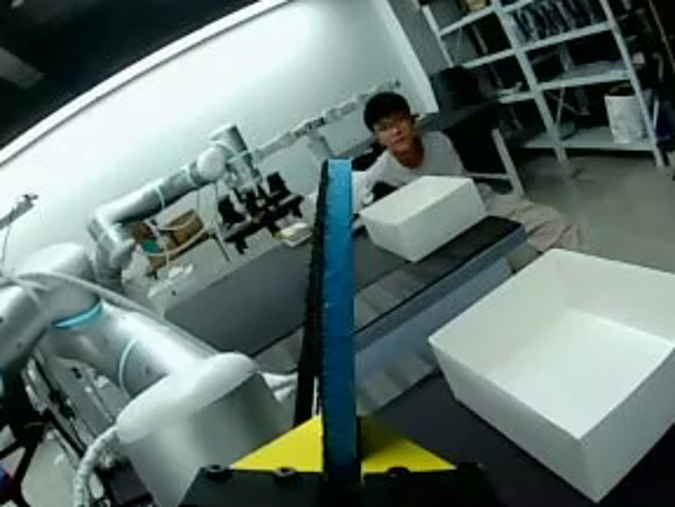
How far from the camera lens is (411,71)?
15.818ft

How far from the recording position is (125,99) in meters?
4.26

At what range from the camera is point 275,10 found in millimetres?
4487

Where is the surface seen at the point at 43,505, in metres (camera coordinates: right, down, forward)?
(-2.098, 1.814, 2.726)

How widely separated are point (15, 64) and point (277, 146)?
2425 millimetres

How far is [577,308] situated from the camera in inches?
33.90

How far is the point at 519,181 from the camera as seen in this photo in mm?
3851

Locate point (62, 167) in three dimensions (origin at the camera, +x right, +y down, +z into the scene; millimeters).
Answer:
(-2660, -806, 4180)

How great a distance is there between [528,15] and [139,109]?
355.7cm

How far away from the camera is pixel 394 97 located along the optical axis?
1991 mm

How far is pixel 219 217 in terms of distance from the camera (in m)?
4.28

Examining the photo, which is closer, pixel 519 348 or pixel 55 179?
pixel 519 348

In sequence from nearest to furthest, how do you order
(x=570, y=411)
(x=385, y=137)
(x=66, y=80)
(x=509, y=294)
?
(x=570, y=411) < (x=509, y=294) < (x=385, y=137) < (x=66, y=80)

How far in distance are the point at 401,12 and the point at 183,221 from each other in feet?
9.89

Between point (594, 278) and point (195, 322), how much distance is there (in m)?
1.69

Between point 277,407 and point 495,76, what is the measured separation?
4.98m

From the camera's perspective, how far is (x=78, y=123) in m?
4.18

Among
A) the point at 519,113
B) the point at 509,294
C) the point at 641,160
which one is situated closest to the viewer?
the point at 509,294

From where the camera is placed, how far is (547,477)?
0.59 m

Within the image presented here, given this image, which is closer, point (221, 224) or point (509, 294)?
point (509, 294)

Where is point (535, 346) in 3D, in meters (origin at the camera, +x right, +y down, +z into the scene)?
(0.366, 0.174, 0.852)

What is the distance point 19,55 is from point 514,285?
420.5 centimetres

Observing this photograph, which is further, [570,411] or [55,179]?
[55,179]
